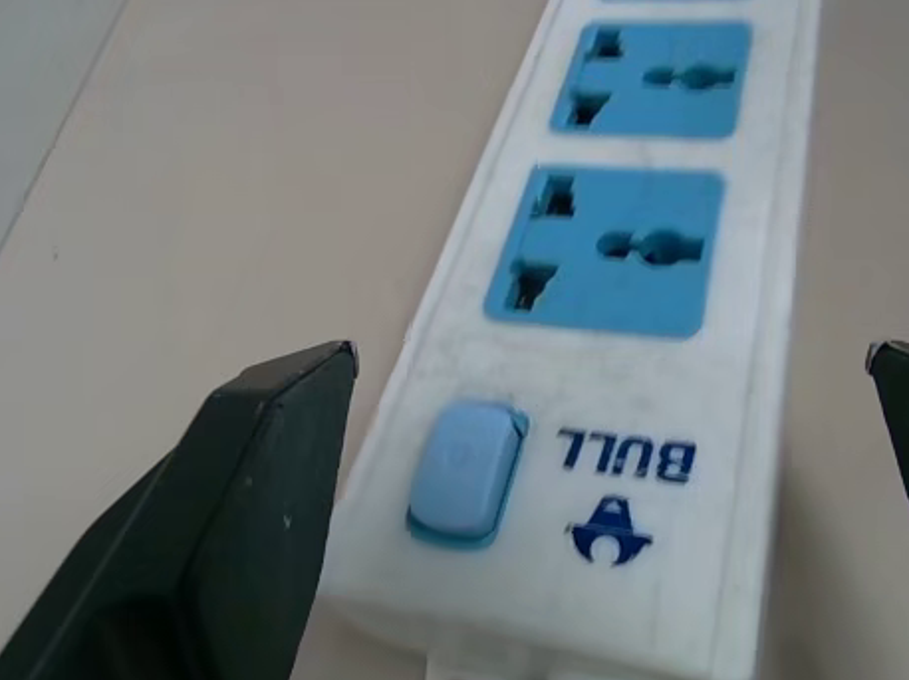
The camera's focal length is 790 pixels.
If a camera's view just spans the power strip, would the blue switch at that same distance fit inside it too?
yes

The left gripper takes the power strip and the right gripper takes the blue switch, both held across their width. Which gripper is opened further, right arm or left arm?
left arm

